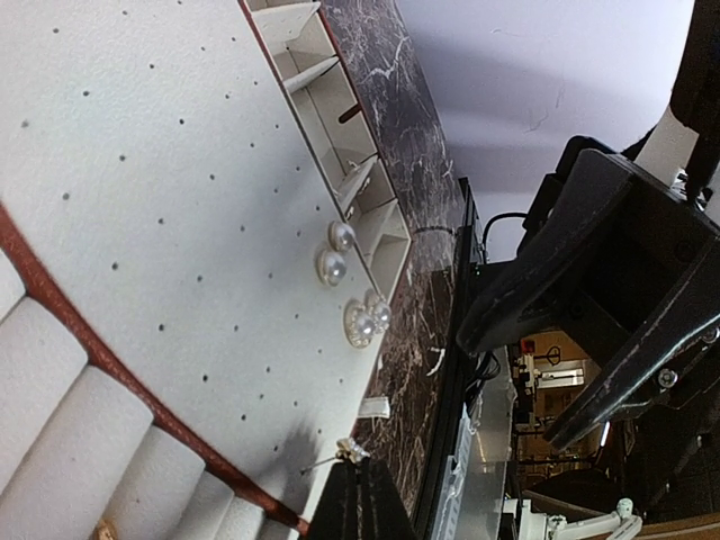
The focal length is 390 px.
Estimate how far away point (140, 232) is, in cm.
6.4
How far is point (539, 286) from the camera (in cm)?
8.6
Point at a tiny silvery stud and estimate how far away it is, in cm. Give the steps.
Position in the image: (331, 263)
Edges: (325, 282), (335, 252)
Apparent size = sqrt((335 - 325)^2 + (282 - 252)^2) = 32 px
Physical size: about 1.0 cm
Depth = focal length * physical size / apparent size = 390 * 1.0 / 32 = 12.2 cm
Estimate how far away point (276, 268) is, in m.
0.099
